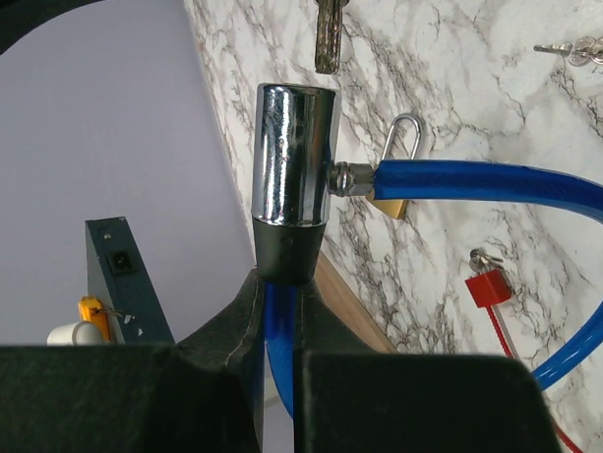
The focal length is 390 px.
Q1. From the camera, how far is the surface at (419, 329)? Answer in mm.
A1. 465 millimeters

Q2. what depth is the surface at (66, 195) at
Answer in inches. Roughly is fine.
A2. 26 inches

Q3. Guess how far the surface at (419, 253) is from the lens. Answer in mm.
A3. 447 millimeters

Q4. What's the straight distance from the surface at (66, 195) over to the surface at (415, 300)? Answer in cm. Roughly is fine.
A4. 59 centimeters

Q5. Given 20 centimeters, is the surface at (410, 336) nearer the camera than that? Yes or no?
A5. no

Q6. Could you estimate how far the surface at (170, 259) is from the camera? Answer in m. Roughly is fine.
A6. 0.72 meters

